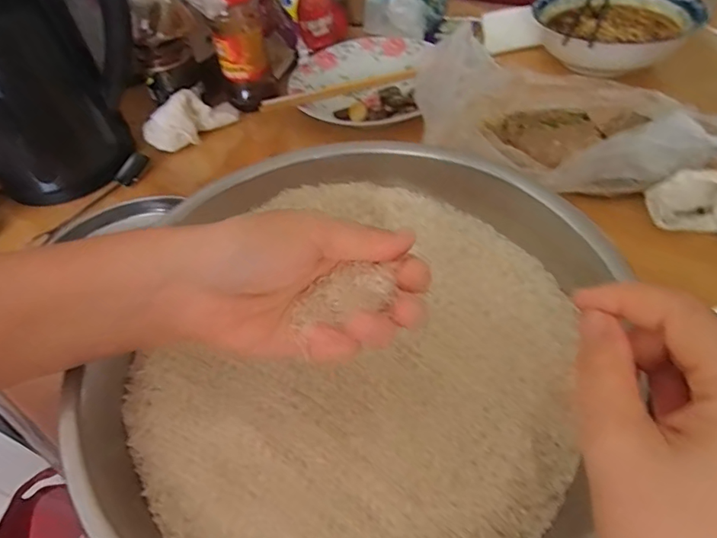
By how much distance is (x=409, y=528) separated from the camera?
203 millimetres

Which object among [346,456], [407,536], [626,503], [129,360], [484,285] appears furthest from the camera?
[484,285]

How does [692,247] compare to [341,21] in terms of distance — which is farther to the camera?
[341,21]

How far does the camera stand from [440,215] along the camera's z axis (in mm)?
340

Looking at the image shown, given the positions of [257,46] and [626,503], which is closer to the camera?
[626,503]

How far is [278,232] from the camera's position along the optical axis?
210 millimetres

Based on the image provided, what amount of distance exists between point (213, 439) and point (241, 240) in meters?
0.102

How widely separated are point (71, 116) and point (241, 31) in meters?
0.209

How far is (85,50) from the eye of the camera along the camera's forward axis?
476mm

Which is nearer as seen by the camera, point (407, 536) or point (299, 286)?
point (407, 536)

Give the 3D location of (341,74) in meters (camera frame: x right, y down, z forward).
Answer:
(-0.022, -0.247, 0.601)

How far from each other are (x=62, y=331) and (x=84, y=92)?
40.3cm

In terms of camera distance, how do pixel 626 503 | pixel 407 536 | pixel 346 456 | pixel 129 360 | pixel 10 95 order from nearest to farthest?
pixel 626 503
pixel 407 536
pixel 346 456
pixel 129 360
pixel 10 95

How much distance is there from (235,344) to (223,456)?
5.5 centimetres

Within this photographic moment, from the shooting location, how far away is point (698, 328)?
166mm

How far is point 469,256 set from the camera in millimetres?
327

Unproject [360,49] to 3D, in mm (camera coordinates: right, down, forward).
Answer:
(2, -281, 607)

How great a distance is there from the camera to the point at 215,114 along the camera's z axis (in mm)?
560

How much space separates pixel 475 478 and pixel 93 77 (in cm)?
52.5

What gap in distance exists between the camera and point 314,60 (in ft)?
1.914

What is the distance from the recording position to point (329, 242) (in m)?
0.215

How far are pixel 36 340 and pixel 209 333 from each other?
7.6 centimetres

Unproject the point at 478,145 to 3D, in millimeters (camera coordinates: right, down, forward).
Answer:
(117, -120, 468)
